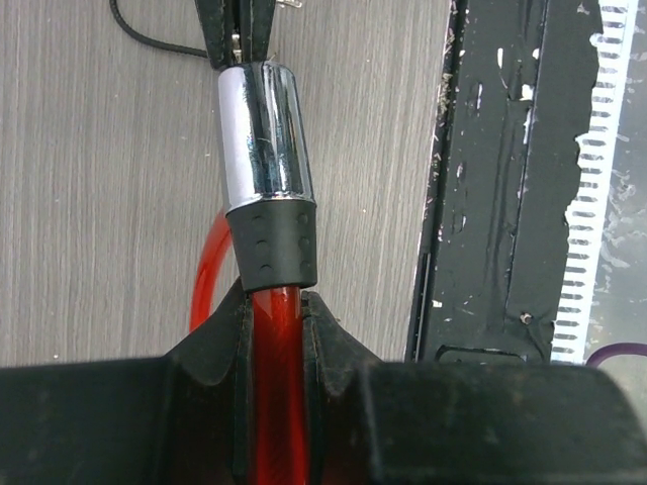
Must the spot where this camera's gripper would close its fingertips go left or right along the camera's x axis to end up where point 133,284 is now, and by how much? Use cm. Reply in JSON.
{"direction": "left", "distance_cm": 14.1}

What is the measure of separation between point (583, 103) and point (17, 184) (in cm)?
45.0

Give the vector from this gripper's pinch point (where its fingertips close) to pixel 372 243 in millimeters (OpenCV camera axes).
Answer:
(52, -18, 203)

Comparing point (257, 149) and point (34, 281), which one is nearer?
point (257, 149)

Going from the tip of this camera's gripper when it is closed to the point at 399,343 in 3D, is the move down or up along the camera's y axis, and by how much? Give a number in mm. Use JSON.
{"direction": "down", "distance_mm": 63}

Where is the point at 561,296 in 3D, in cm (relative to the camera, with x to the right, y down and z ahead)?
(18.8, 4.3, 35.8)

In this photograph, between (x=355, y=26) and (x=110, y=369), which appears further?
(x=355, y=26)

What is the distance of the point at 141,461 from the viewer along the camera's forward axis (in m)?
0.030

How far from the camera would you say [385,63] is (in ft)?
1.118

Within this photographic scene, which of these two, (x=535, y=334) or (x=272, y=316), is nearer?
(x=272, y=316)

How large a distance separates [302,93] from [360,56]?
5.3cm

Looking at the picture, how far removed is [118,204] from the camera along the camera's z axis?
0.340 meters

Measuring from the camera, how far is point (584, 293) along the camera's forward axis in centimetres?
35.9

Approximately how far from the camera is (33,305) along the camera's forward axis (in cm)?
34.3

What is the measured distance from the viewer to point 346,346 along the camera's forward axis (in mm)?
92

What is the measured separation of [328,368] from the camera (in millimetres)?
79

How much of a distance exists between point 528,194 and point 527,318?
0.322ft

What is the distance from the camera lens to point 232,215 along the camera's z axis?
10.9cm

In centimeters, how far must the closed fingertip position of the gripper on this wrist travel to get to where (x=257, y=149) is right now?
5.9

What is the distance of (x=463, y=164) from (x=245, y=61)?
0.265 meters

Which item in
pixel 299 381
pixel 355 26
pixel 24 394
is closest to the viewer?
pixel 24 394

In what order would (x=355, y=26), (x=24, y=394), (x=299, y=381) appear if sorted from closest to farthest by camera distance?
(x=24, y=394), (x=299, y=381), (x=355, y=26)

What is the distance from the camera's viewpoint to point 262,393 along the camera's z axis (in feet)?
0.336

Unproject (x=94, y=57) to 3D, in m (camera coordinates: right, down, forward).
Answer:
(-0.180, -0.146, 0.330)

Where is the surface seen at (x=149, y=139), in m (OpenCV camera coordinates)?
(-0.139, -0.081, 0.337)

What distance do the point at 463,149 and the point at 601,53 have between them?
0.125 m

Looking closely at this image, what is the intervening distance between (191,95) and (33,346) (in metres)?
0.244
